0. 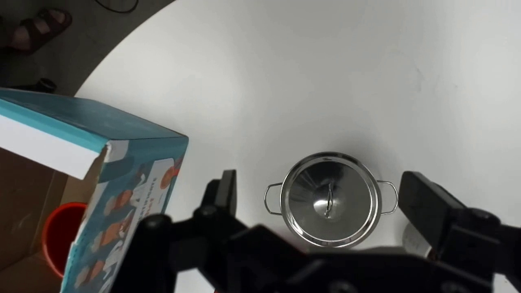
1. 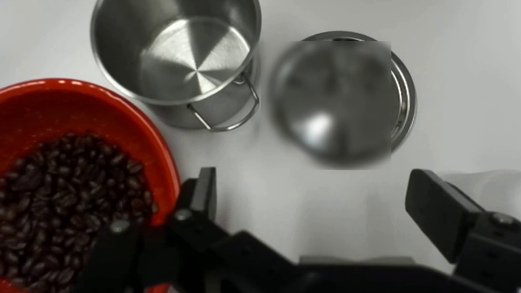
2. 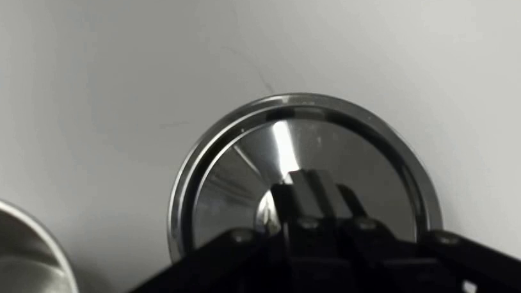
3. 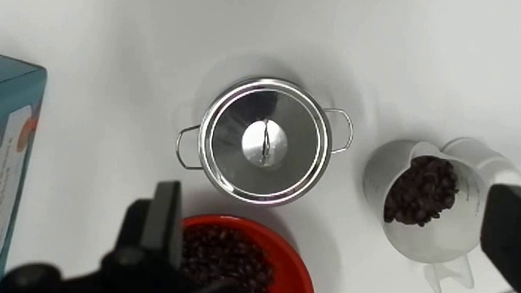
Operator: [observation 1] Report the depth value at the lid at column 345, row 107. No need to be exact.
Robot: 10 inches
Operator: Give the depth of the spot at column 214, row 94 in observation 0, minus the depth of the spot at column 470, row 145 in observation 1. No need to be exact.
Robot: 6 inches
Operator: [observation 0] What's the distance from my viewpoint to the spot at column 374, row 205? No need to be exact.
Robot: 12 inches
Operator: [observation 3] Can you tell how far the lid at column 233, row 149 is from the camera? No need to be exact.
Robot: 17 inches
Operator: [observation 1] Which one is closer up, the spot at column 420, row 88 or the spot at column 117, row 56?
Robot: The spot at column 117, row 56
